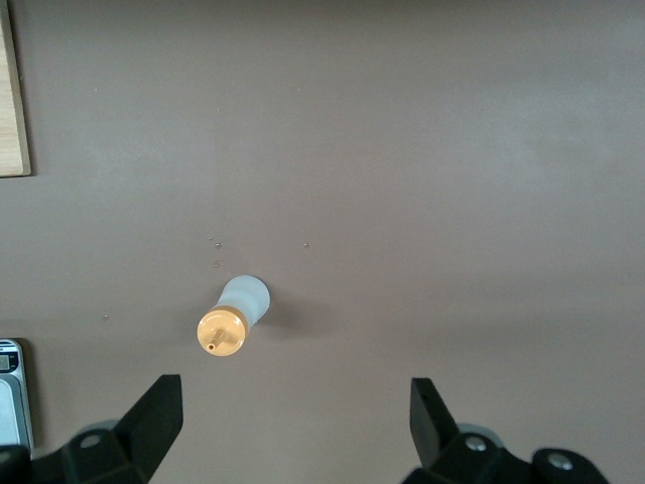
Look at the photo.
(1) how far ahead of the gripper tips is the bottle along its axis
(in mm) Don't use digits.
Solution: Three hundred twenty-two millimetres.
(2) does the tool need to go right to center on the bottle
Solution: No.
